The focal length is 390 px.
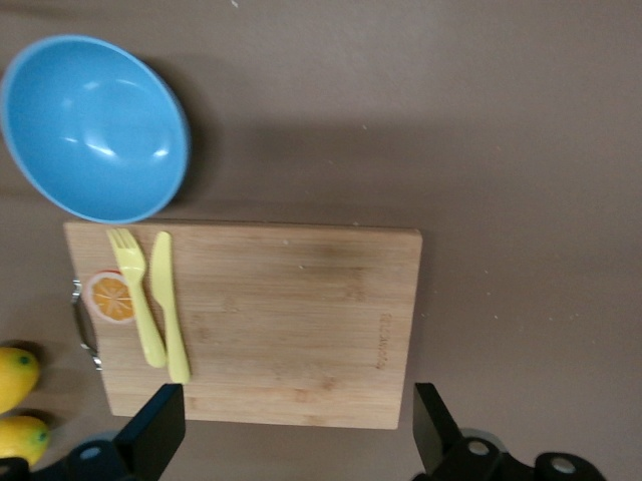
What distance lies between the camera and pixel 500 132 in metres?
0.327

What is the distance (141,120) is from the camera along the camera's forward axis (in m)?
0.319

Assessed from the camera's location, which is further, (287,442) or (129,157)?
(287,442)

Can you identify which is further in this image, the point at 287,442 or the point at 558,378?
the point at 287,442

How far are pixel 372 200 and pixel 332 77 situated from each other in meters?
0.110

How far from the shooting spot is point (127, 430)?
117 millimetres

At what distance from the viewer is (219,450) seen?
1.571 ft

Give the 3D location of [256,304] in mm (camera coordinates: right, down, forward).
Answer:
(-67, 58, 382)

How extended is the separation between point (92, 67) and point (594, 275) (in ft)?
1.557

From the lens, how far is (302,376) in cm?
41.5

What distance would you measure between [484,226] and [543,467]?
28.9 cm

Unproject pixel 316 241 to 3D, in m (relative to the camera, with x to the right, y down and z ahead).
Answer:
(-0.007, -0.004, 0.356)

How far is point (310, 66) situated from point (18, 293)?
0.376 meters

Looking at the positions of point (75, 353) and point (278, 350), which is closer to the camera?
point (278, 350)

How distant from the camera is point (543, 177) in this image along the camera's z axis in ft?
1.117

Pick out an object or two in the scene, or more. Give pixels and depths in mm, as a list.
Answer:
- board [291, 321]: 389 mm

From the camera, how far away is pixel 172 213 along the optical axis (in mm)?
365

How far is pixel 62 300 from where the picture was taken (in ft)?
1.328
